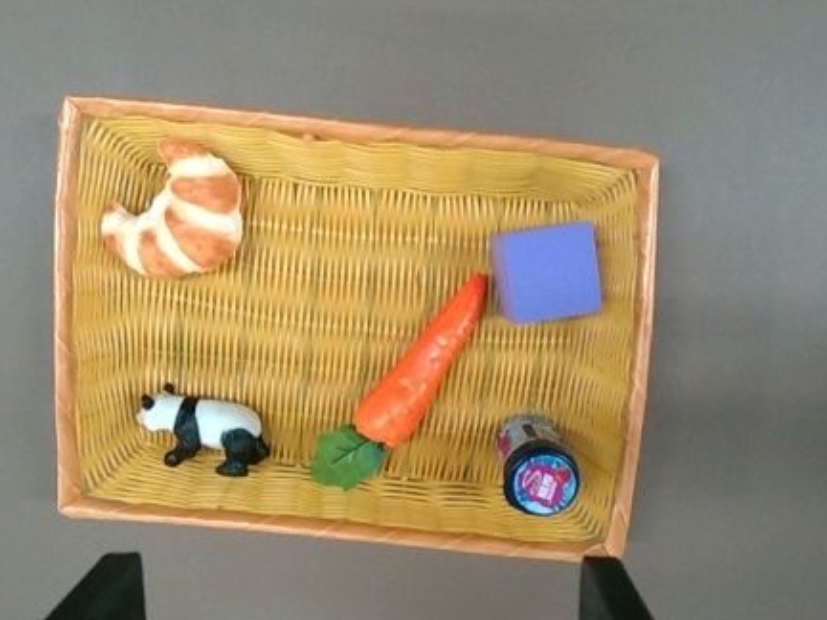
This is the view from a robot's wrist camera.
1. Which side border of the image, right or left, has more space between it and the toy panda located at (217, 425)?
right
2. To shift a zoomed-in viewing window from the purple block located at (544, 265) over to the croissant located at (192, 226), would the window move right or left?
left
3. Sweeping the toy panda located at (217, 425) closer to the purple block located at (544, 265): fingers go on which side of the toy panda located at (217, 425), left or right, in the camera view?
left
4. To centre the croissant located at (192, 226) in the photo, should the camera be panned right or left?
left
